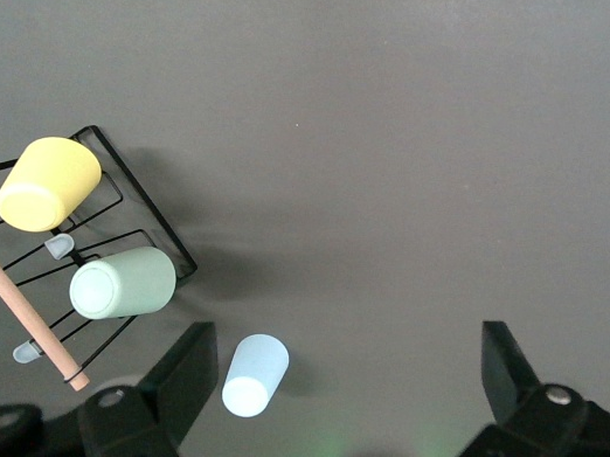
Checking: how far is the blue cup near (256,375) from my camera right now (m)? 0.558 meters
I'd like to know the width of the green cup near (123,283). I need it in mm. 65 millimeters
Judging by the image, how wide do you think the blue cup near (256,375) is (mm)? 68 millimeters
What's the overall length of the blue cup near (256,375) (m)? 0.106 meters
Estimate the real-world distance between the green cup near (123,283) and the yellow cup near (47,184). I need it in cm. 11.9 centimeters
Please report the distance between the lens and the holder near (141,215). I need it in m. 0.591 meters
